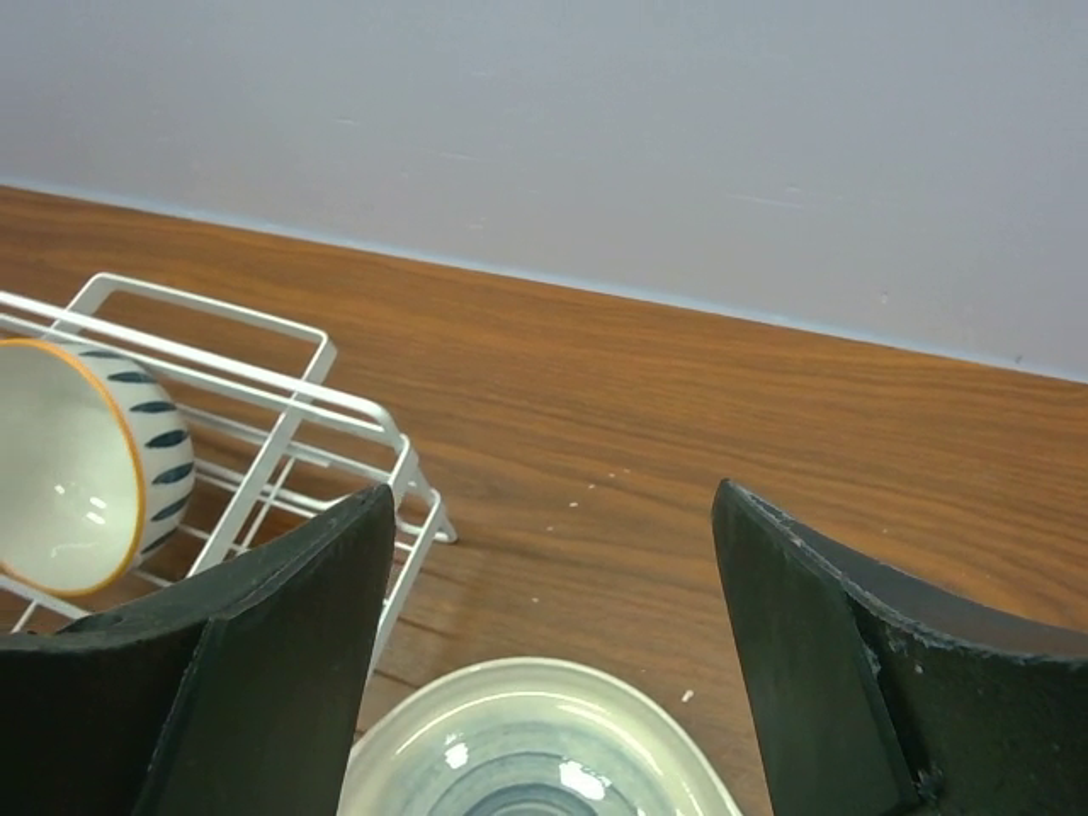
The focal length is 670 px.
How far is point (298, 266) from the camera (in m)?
0.469
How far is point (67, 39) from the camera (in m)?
0.395
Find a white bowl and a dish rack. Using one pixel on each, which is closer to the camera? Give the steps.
White bowl: pixel (96, 449), depth: about 31.3 cm
Dish rack: pixel (296, 407), depth: about 27.1 cm
Depths: 27.1 < 31.3
Closer: dish rack
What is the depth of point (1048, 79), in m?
0.252
